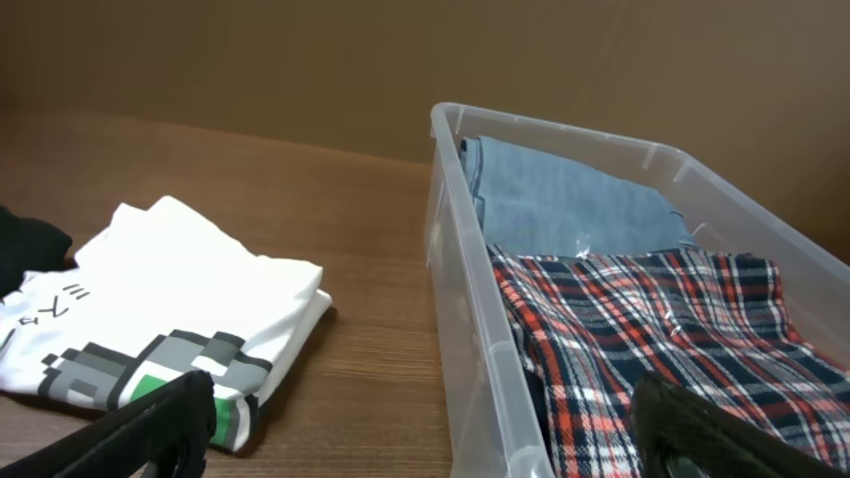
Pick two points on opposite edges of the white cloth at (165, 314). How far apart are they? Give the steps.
Actual span ≈ 18.0 cm
Edges: (25, 277), (299, 349)
Span in the image = sqrt((299 - 25)^2 + (349 - 277)^2) = 283 px
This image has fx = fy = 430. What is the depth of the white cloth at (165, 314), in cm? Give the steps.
Depth = focal length * actual span / span in the image = 430 * 18.0 / 283 = 27.3 cm
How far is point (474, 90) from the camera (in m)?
0.569
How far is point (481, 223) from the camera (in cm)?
32.6
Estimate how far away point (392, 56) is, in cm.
53.9
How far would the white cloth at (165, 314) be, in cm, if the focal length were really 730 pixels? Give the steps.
Depth = focal length * actual span / span in the image = 730 * 18.0 / 283 = 46.4 cm
